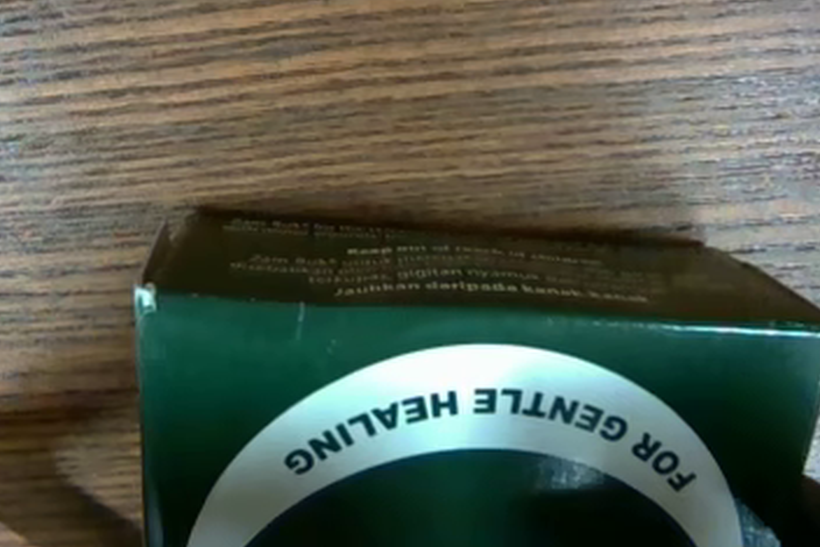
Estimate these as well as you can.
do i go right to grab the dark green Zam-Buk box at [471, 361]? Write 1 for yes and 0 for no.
1

